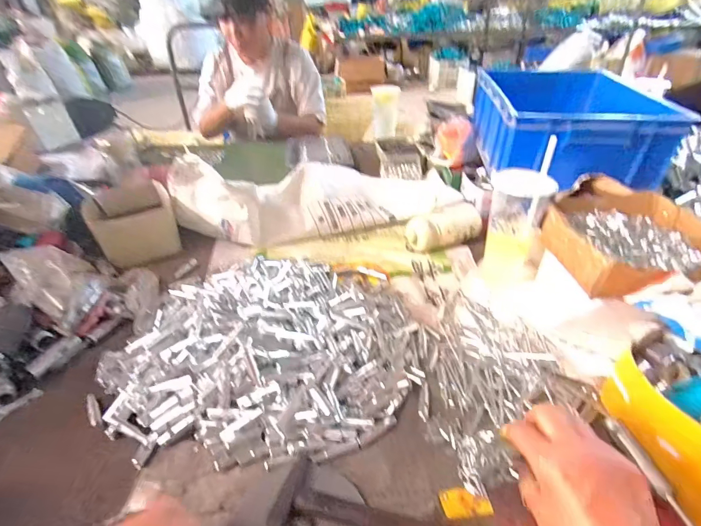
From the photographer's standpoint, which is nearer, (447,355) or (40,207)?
(447,355)

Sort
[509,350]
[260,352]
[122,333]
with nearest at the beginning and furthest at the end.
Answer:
1. [260,352]
2. [509,350]
3. [122,333]

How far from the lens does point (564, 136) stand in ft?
2.142

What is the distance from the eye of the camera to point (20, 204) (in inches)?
24.41

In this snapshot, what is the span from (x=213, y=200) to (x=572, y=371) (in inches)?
25.04

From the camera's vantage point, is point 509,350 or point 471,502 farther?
point 509,350

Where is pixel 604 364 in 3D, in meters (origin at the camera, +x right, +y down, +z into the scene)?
(0.319, 0.128, 0.475)

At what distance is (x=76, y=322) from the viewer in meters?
0.553

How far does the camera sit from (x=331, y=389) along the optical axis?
42.3 centimetres

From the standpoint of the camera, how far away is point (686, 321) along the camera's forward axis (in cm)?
37.8

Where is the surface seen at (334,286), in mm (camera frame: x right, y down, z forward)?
(-26, 37, 599)

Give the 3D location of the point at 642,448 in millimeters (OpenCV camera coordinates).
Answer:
(294, 187, 382)

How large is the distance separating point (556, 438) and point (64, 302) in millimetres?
645

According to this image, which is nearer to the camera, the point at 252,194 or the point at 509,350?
the point at 509,350

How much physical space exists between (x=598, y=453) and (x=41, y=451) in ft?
1.836

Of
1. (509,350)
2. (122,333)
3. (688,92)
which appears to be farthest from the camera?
(688,92)

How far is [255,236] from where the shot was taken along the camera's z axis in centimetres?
74.4

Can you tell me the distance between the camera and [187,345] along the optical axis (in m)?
0.474

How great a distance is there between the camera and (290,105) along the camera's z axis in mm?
1424

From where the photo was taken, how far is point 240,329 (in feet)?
1.546

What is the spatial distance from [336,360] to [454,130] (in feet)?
2.323

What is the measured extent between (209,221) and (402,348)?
464 mm

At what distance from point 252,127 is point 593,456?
4.084 ft
